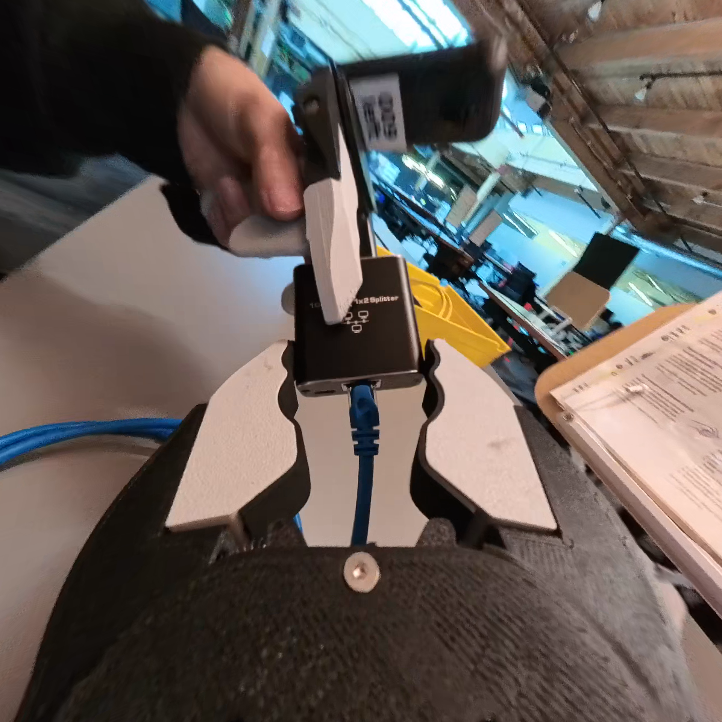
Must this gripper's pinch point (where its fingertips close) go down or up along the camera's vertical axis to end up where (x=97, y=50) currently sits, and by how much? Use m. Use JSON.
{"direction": "up", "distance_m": 0.156}

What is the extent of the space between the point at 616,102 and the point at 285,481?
695.5 centimetres

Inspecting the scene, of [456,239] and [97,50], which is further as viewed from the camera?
[456,239]

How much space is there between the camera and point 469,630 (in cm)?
4.4

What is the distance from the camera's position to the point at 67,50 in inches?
6.27

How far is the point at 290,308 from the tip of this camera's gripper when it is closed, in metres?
0.059

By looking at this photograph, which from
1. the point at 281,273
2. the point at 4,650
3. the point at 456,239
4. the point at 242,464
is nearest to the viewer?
the point at 242,464

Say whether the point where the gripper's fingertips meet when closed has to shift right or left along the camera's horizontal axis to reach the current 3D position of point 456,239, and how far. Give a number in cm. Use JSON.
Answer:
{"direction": "right", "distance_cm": 121.5}

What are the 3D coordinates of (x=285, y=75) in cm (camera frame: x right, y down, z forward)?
(-123.7, -466.4, 494.7)

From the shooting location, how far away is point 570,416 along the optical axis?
368mm

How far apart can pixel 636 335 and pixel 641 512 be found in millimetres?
221

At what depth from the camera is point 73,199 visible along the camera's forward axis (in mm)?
1509

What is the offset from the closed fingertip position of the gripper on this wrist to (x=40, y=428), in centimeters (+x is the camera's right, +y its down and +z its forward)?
(-16.5, 4.3, 1.1)

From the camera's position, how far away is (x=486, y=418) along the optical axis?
8.6 centimetres

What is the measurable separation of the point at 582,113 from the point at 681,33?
1.948 m

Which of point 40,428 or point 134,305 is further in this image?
point 134,305

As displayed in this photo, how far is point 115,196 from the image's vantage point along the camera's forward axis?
1.713 meters

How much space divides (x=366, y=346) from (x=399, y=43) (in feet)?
22.201

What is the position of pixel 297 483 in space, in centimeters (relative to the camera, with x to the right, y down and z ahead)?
(-1.5, 2.9, 7.2)

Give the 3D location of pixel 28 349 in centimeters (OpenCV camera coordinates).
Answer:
(-21.3, -0.7, 19.3)

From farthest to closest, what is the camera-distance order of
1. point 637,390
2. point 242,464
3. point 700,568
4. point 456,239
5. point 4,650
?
point 456,239 > point 637,390 > point 700,568 > point 4,650 > point 242,464

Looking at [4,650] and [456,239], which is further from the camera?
[456,239]

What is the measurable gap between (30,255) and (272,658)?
1712mm

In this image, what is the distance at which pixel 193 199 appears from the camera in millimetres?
179

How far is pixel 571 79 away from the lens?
405.4cm

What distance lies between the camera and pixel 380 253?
0.543m
